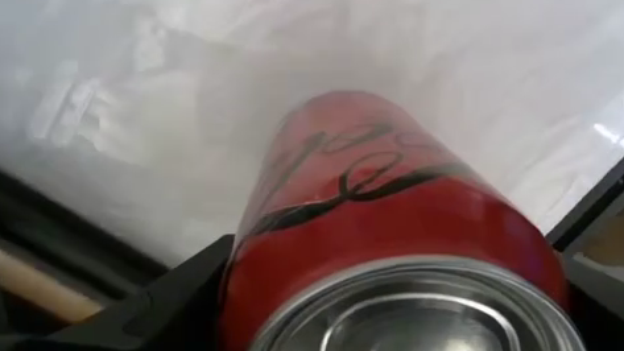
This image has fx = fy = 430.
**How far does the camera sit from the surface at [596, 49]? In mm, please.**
Approximately 169 mm.

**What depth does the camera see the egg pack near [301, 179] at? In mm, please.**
I don't see any egg pack in this image.

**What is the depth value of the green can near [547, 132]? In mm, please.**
I'd need a view that shows the green can, and this one doesn't.

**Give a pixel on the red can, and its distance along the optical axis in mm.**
[391, 226], 67 mm

